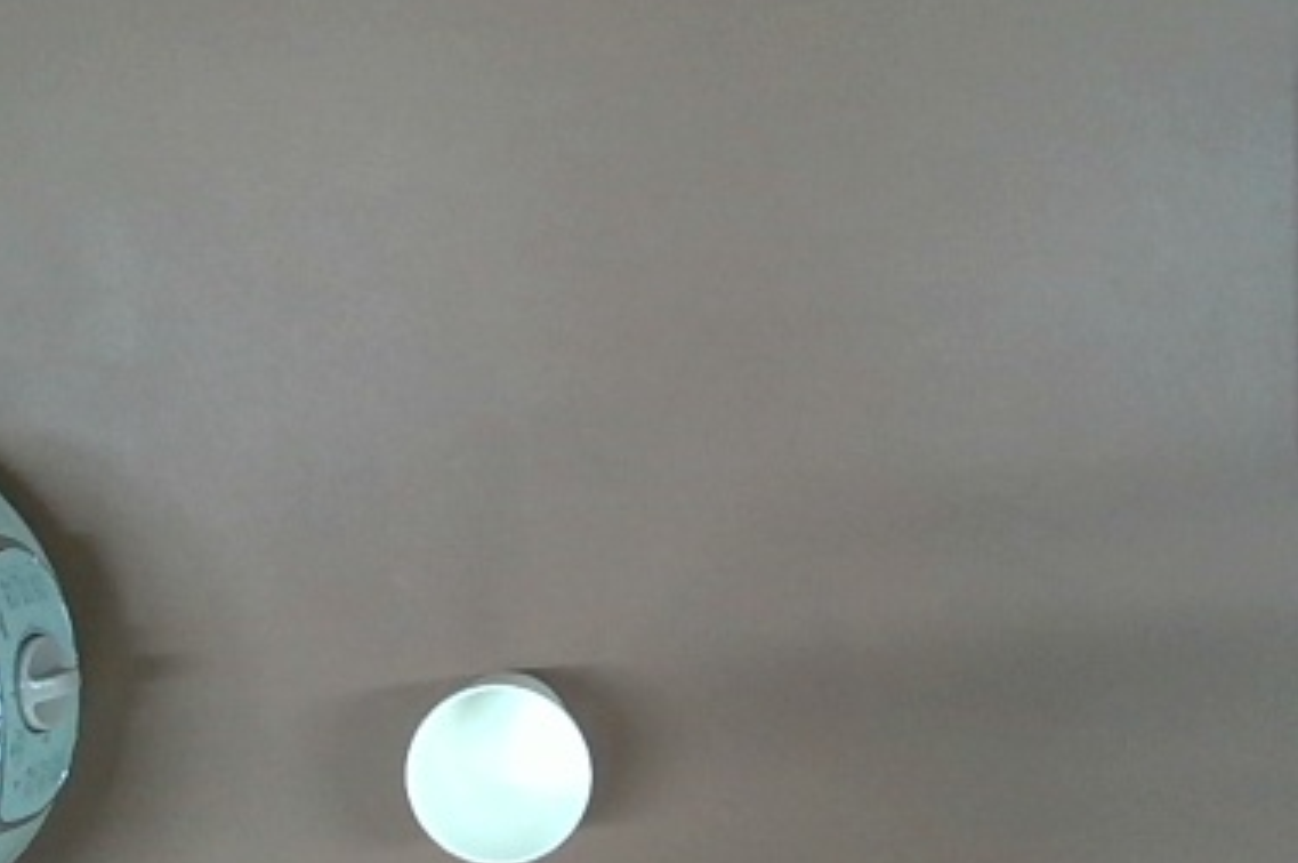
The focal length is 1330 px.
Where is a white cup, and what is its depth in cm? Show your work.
Location: (494, 751)
Endpoints: (435, 708), (566, 838)
Apparent size = √((566 - 435)² + (838 - 708)²) = 185 px
Physical size ≈ 7.8 cm
Distance = focal length × physical size / apparent size = 1330 × 7.8 / 185 = 56.1 cm
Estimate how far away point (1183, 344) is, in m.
0.614
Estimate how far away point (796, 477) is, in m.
0.622
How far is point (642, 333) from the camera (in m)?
0.618
